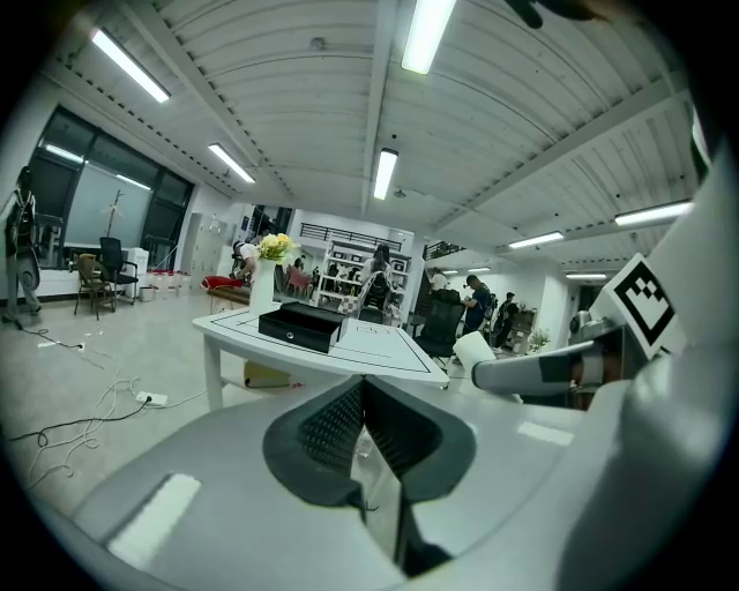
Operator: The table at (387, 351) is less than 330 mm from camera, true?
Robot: Nope.
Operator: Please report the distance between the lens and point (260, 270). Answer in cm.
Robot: Maybe 65.0 cm.
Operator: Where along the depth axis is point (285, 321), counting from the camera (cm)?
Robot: The depth is 61.3 cm.
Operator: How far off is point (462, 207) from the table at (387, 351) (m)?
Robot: approx 3.119 m
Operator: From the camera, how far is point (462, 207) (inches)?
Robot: The depth is 104.2 in.
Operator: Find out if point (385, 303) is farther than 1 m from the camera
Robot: Yep.
